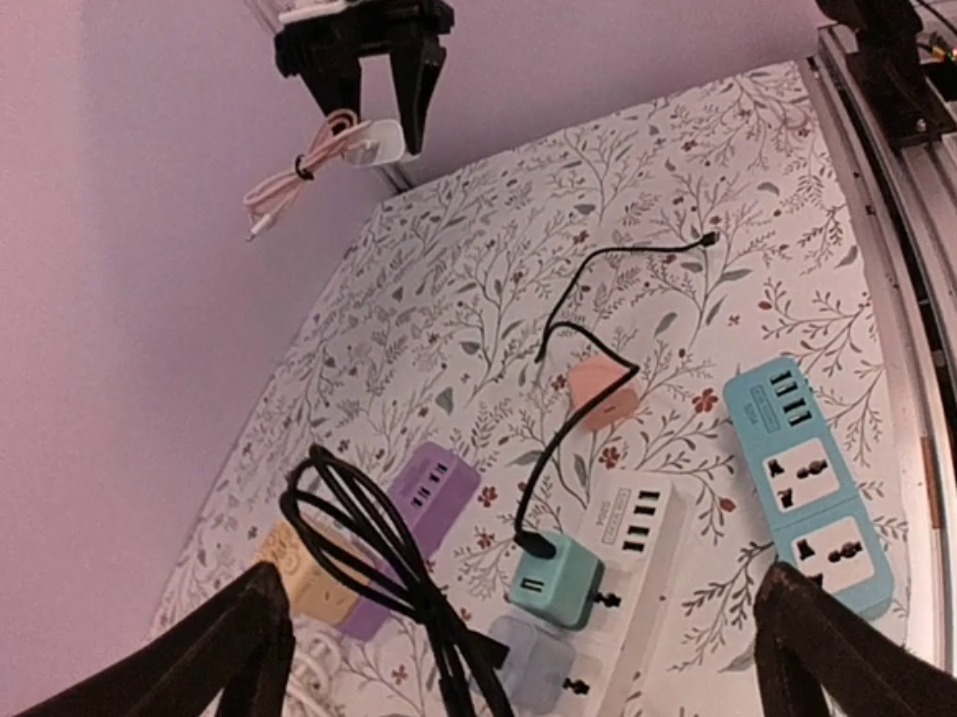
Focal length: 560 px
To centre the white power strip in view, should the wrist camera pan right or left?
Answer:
right
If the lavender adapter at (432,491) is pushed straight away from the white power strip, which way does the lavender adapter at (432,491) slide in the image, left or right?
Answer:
left
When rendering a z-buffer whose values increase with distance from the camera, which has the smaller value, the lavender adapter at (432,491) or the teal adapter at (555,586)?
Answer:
the teal adapter
